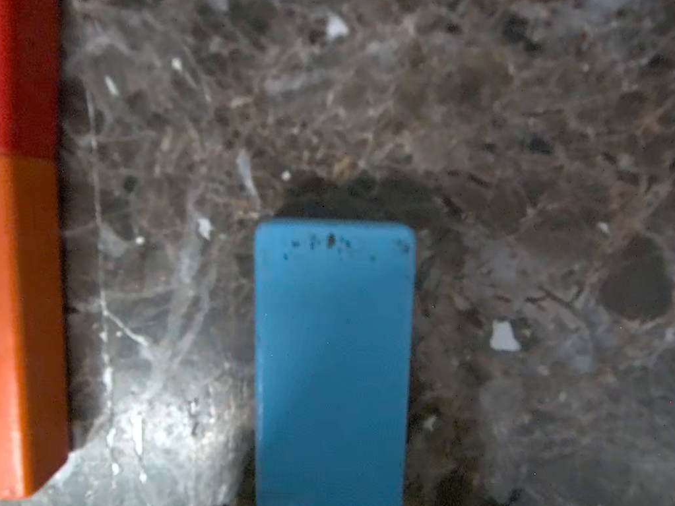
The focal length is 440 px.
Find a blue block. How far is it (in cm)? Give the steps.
Position in the image: (332, 270)
Opposite edges: (257, 440), (404, 440)
Apparent size = 404 - 257 = 147 px
True size ≈ 2.8 cm
Depth = focal length * true size / apparent size = 440 * 2.8 / 147 = 8.4 cm
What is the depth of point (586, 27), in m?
0.086
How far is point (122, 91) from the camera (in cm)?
8.7
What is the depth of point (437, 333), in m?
0.096
